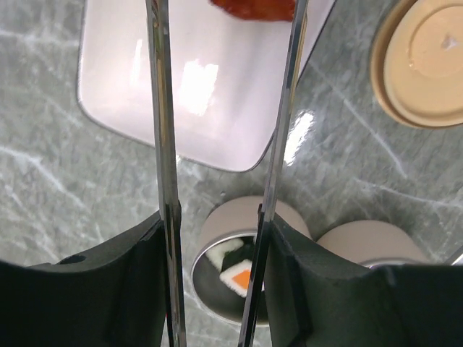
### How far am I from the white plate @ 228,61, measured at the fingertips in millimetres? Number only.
125

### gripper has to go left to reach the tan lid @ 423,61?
no

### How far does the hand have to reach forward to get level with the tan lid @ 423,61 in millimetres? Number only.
118

